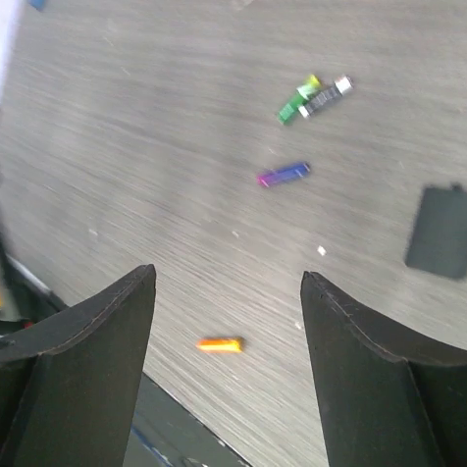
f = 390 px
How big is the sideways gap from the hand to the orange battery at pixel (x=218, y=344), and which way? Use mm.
Left by 11 mm.
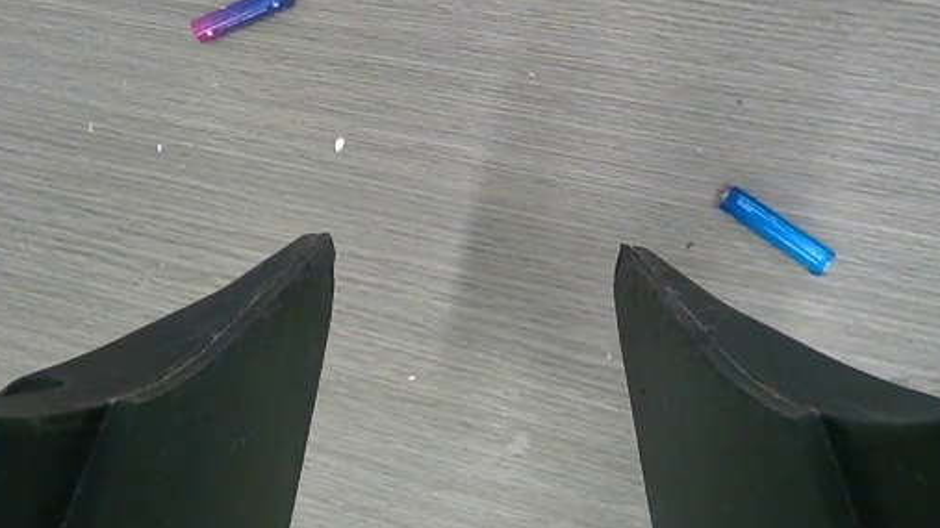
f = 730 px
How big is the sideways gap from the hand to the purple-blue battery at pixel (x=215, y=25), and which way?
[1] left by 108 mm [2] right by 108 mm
[1] left by 108 mm
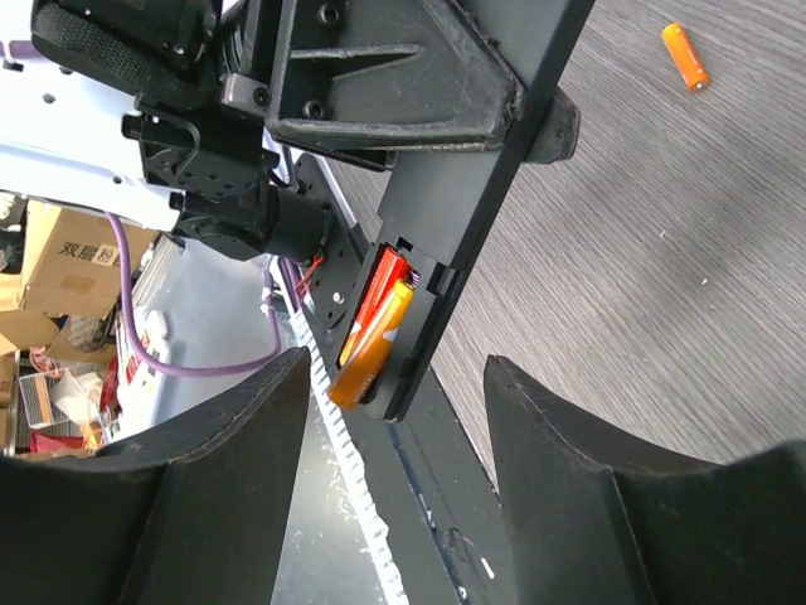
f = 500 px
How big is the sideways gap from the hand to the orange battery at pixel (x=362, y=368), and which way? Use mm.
Left by 10 mm.
